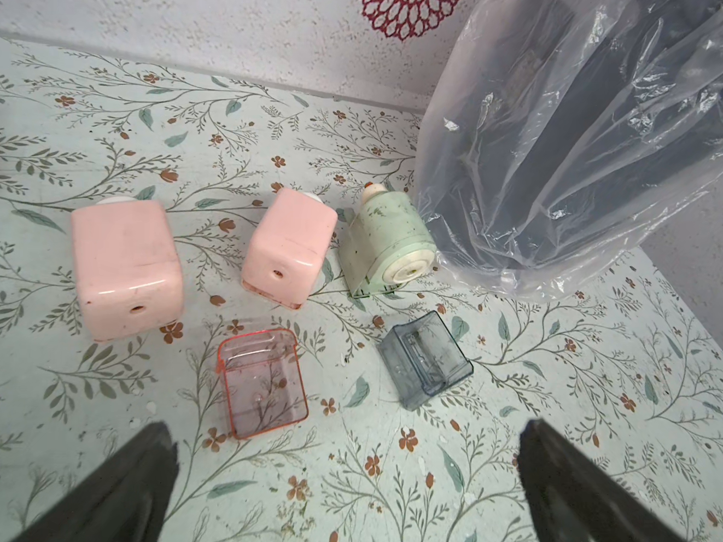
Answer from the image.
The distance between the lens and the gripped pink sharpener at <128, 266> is 0.205 m.
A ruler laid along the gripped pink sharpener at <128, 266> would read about 0.079 m.
